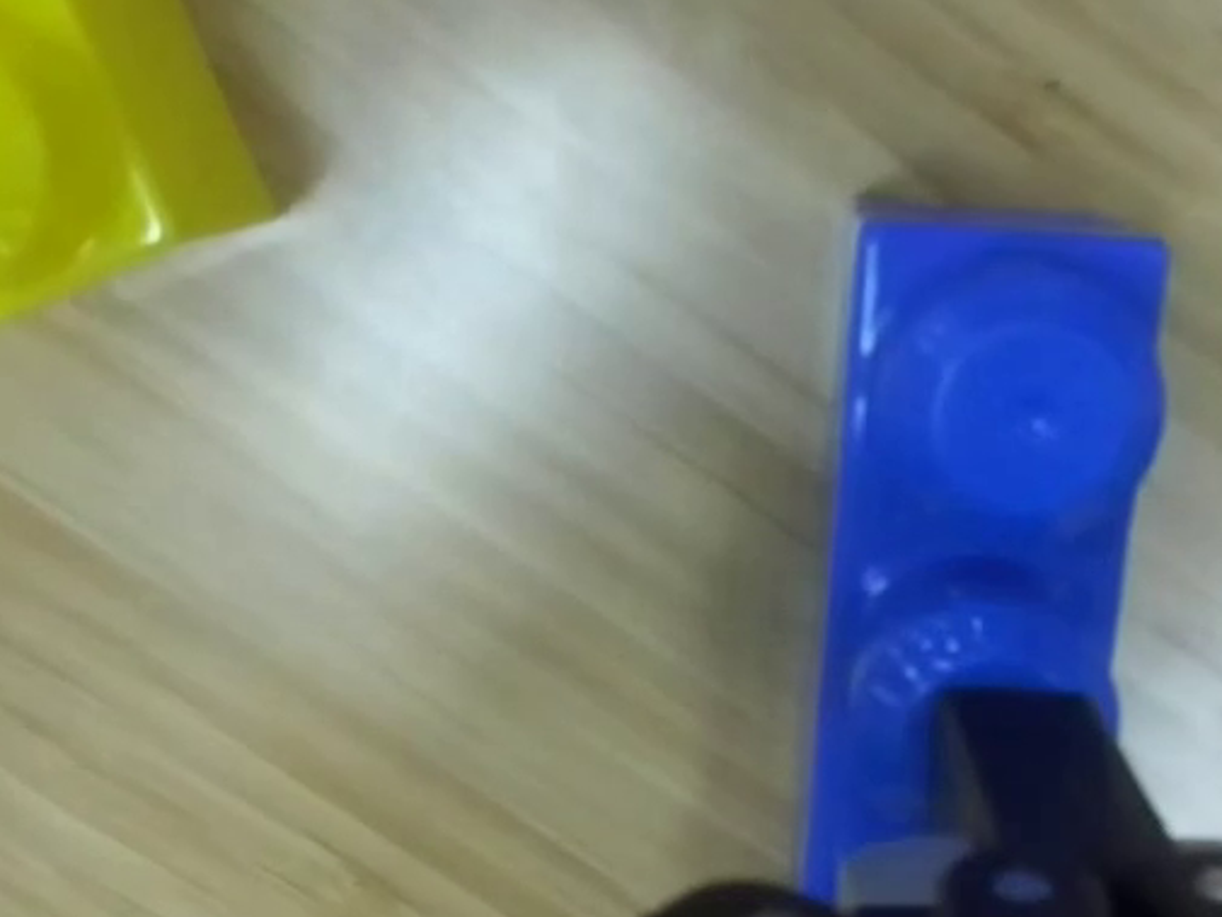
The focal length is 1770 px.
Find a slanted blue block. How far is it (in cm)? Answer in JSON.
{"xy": [1007, 308], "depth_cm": 16.1}
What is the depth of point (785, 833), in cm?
23.9
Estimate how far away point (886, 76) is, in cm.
21.0
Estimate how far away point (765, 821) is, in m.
0.238
